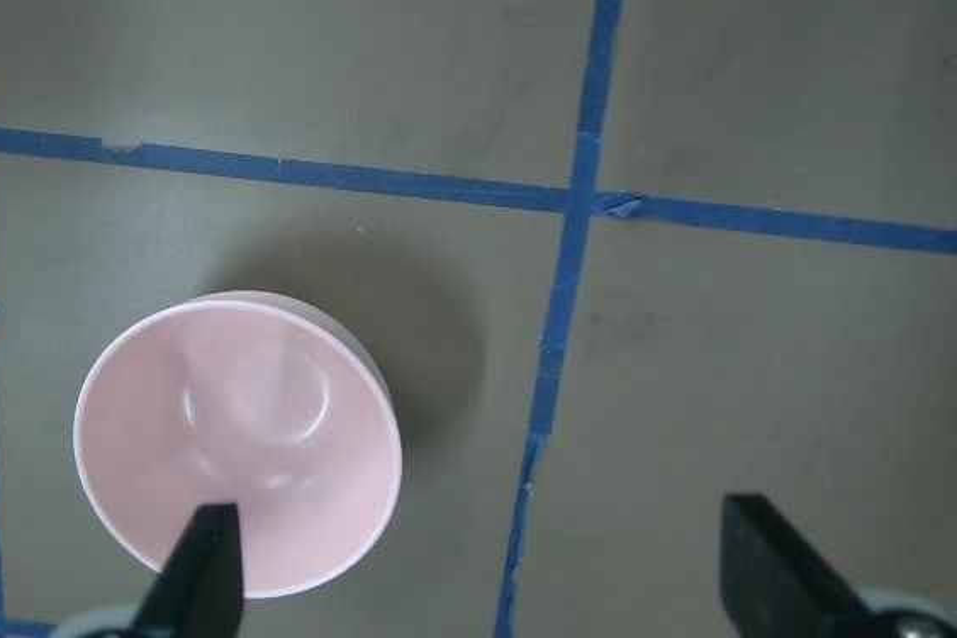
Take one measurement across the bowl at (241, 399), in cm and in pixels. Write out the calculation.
True size ~ 11.7 cm
Opposite edges: (83, 486), (393, 408)
Apparent size = sqrt((393 - 83)**2 + (486 - 408)**2) = 320 px
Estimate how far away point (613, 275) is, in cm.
31.1
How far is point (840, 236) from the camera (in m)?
0.30
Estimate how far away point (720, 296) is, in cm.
31.0
